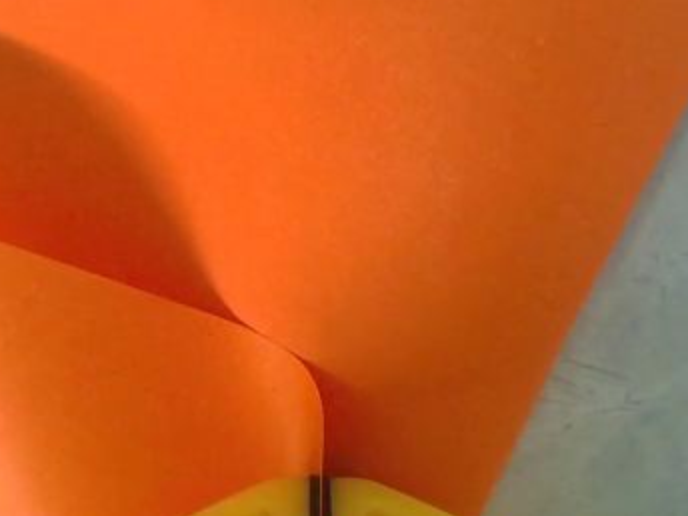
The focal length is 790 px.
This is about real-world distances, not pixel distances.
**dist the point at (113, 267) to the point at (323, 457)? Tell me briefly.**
About 3.4 centimeters apart.

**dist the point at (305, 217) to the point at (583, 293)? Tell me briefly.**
About 3.0 centimeters apart.

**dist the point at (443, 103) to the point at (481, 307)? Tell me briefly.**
About 2.2 centimeters apart.

